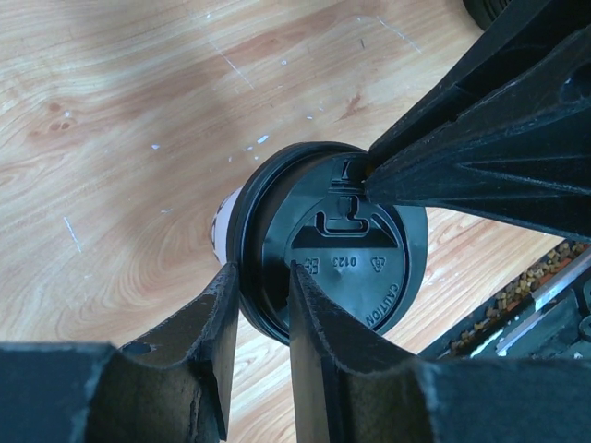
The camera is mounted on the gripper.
the black plastic lid @ x=307, y=221 from gripper fingertips = 0.025 metres
